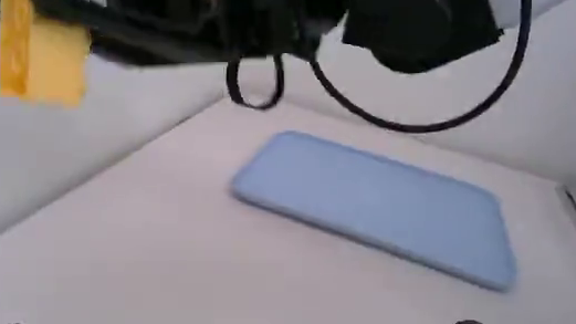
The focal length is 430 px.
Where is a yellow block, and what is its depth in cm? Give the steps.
Position in the image: (43, 52)
Opposite edges: (0, 35), (88, 39)
Apparent size = √((88 − 0)² + (39 − 35)²) = 88 px
Real size ≈ 3.0 cm
Distance from the camera = focal length × real size / apparent size = 430 × 3.0 / 88 = 14.7 cm
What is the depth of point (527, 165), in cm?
85.4
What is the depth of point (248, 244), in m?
0.516
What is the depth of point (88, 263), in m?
0.445
